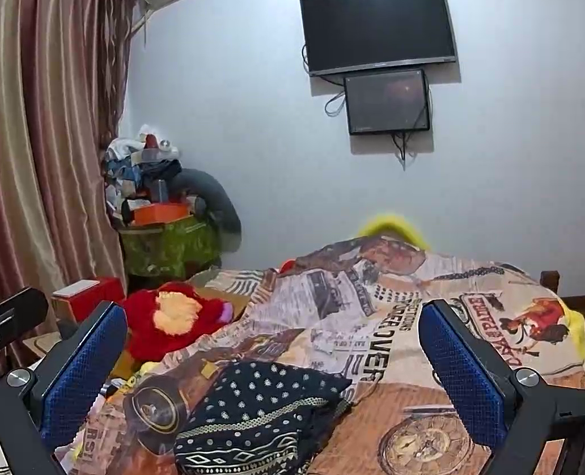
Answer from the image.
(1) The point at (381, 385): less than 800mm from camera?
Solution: Yes
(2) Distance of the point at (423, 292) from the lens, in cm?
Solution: Roughly 86cm
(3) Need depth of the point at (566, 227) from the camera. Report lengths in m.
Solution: Roughly 1.38m
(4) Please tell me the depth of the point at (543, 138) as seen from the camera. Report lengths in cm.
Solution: Roughly 131cm
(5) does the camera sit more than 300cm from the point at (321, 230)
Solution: No
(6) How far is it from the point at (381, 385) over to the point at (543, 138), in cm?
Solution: Roughly 148cm
